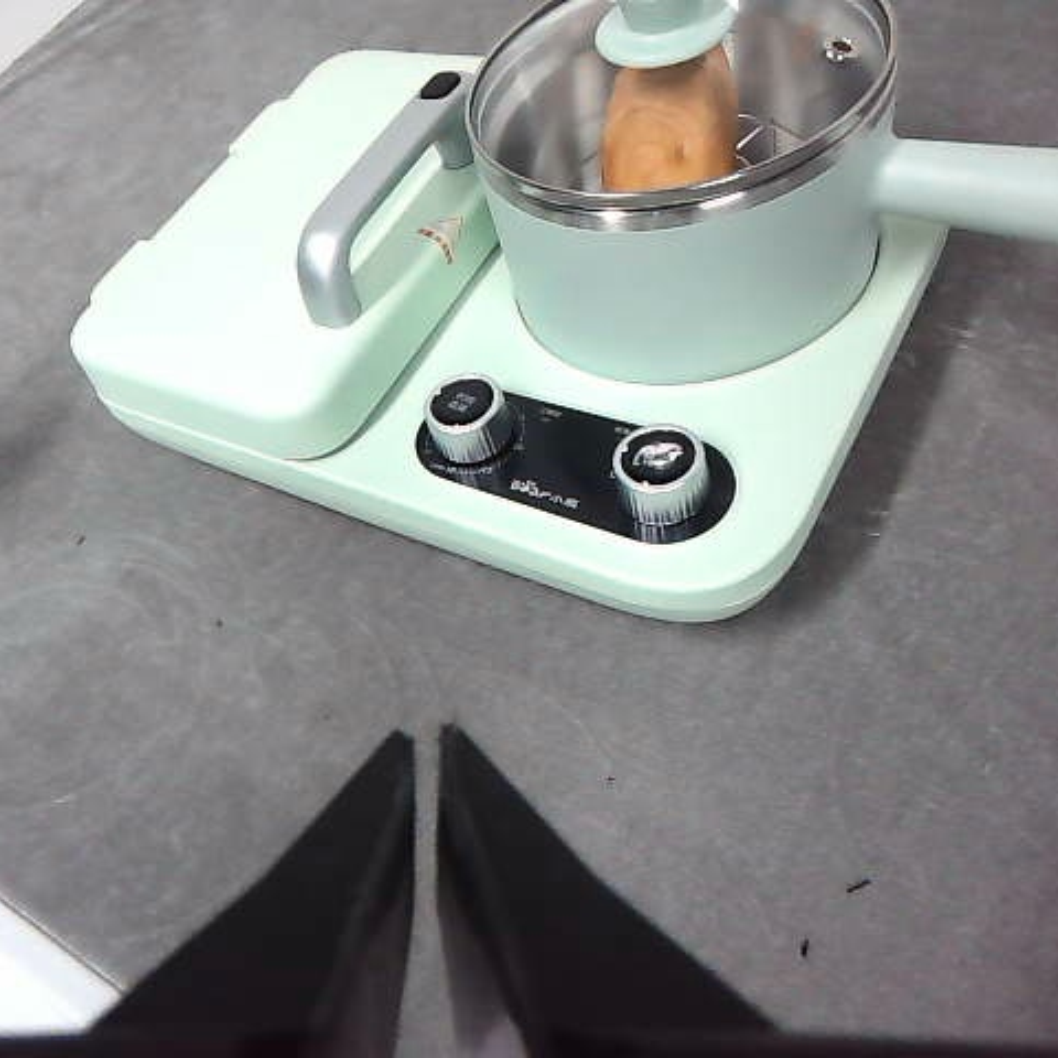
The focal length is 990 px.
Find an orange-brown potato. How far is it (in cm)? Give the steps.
Position in the image: (671, 122)
Opposite edges: (604, 133), (736, 109)
Apparent size = √((736 - 604)² + (133 - 109)²) = 134 px
Physical size ≈ 5.0 cm
Distance = focal length · physical size / apparent size = 990 · 5.0 / 134 = 36.9 cm
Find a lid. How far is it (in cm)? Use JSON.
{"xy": [812, 60], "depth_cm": 38.7}
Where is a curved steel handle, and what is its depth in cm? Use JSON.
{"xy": [430, 120], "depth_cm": 43.4}
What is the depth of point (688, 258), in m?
0.35
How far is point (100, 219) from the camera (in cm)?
71.5
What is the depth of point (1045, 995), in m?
0.29
